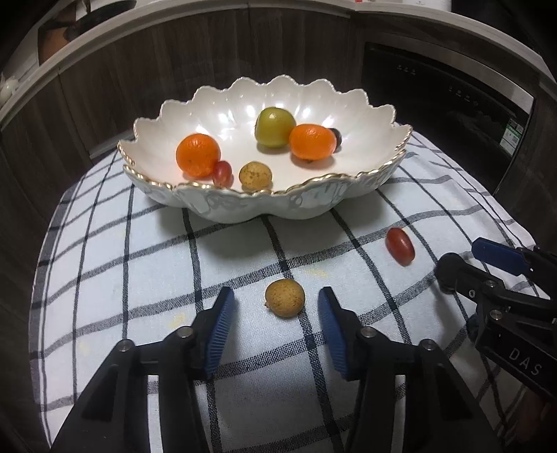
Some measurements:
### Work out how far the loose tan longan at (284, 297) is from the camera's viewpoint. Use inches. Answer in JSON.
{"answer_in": 4.4}

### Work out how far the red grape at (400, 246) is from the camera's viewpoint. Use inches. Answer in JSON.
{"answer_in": 5.4}

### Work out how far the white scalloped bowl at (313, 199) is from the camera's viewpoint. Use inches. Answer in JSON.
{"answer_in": 4.3}

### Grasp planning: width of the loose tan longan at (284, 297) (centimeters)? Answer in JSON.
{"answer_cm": 2.3}

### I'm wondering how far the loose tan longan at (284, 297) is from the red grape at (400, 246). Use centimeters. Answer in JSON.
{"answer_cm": 9.3}

